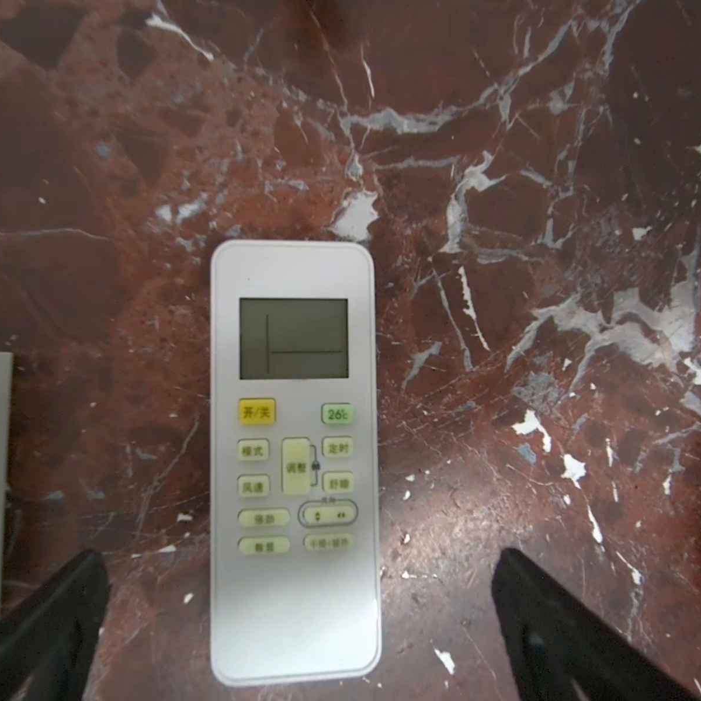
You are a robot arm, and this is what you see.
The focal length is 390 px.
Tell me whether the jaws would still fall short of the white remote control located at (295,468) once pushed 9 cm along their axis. no
